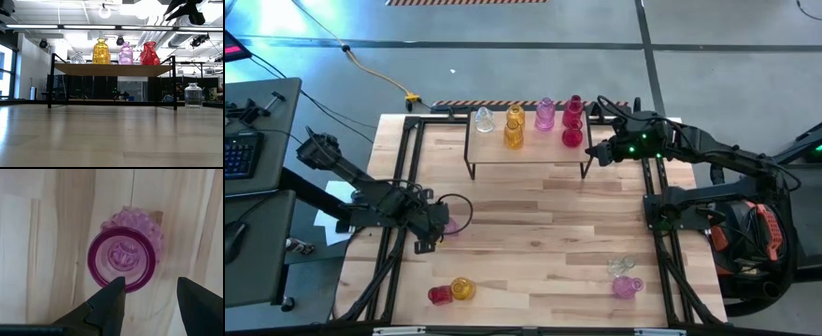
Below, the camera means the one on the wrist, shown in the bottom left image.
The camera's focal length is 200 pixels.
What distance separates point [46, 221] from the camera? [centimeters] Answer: ~22.7 centimetres
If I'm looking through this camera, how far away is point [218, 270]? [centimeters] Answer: ~20.6 centimetres
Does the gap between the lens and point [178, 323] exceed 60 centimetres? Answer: No
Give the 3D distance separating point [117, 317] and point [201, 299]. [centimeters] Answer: ~3.5 centimetres
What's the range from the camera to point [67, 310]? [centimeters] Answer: ~24.2 centimetres
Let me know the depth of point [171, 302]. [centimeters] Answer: ~22.0 centimetres
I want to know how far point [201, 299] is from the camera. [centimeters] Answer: ~7.4 centimetres
